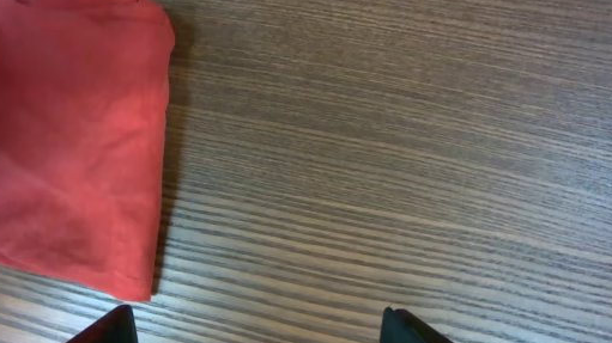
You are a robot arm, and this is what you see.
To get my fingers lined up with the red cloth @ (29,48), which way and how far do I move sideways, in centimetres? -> left 12.8
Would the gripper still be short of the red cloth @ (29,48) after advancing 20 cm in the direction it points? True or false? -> False.
